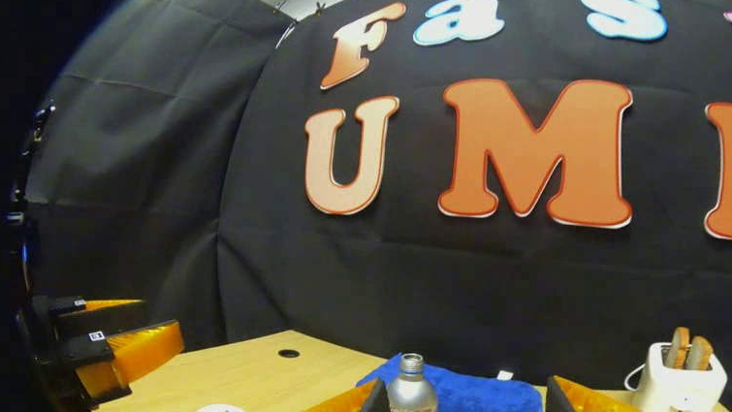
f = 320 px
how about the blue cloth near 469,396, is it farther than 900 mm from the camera Nope.
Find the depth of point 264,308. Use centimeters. In camera coordinates, point 264,308 has a depth of 85.7 cm.
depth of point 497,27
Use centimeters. In this image, the depth of point 497,27 is roughly 58.7 cm.
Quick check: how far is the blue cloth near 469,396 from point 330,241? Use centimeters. distance from the blue cloth near 469,396 to point 330,241 is roughly 49.7 cm
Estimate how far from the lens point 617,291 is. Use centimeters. The estimated depth of point 617,291 from the camera is 36.6 cm.
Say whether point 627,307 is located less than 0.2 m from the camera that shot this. Nope.
